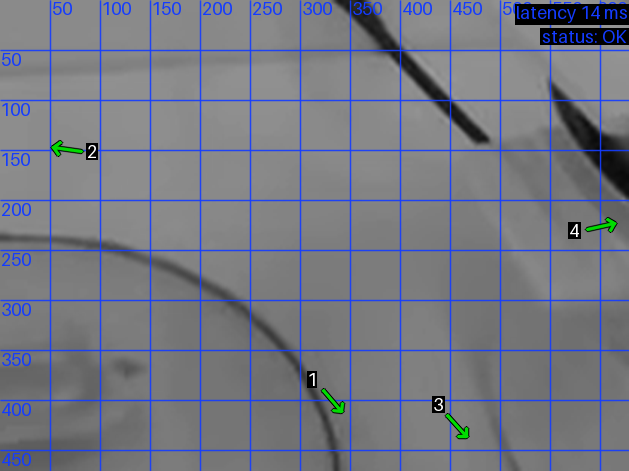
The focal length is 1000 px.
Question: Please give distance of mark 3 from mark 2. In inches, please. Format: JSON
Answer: {"estimate_in": 10.8}

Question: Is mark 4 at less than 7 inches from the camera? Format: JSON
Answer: {"estimate": false}

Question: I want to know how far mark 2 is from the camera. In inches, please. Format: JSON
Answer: {"estimate_in": 21.5}

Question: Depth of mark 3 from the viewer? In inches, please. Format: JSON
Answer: {"estimate_in": 16.4}

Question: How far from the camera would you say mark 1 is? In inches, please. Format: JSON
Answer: {"estimate_in": 16.4}

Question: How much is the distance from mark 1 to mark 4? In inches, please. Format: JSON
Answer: {"estimate_in": 5.9}

